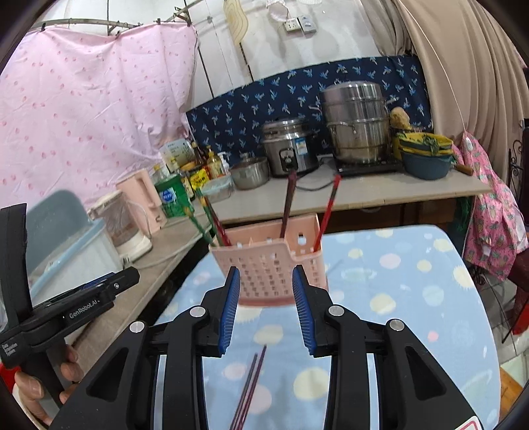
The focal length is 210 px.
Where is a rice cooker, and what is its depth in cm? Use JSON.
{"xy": [287, 141], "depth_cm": 81.9}
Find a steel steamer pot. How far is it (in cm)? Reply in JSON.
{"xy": [355, 111], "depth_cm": 60.3}
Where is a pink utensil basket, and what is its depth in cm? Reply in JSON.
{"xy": [265, 259], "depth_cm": 32.0}
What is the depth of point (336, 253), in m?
0.450
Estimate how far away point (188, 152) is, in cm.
116.9
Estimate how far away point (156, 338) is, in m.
0.064
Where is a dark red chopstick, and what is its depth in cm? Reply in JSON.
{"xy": [337, 178], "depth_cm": 30.9}
